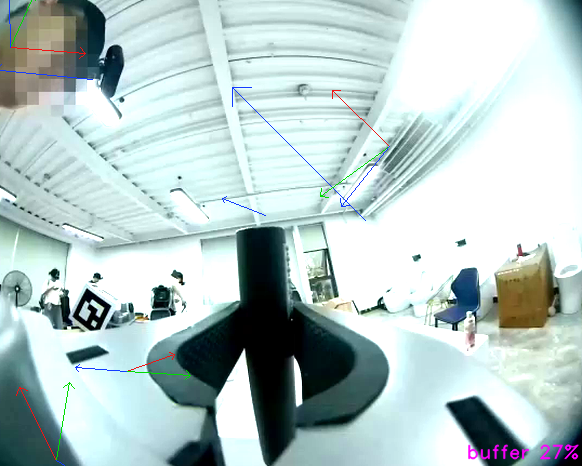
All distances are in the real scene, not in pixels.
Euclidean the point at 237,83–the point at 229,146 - 81 cm
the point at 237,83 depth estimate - 110 cm
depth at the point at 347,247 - 428 cm
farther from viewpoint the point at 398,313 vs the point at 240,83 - the point at 398,313
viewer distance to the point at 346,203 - 424 cm
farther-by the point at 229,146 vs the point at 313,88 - 49 cm
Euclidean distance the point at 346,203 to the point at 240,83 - 371 cm
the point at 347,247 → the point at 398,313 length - 199 cm
